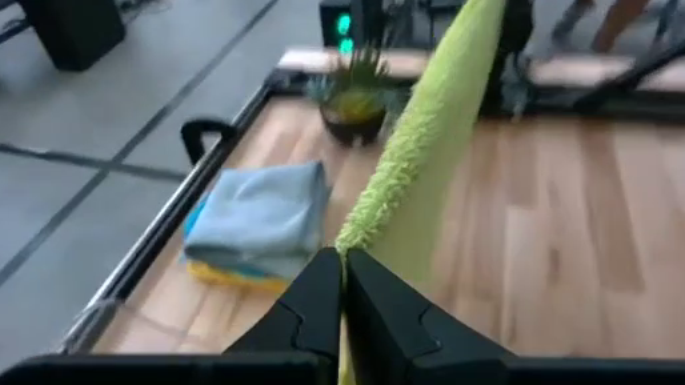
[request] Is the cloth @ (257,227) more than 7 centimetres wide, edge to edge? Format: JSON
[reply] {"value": true}
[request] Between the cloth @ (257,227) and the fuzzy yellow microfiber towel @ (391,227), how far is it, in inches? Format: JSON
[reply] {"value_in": 14.5}
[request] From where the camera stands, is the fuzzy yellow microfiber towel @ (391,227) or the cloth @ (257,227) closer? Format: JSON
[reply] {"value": "fuzzy yellow microfiber towel"}
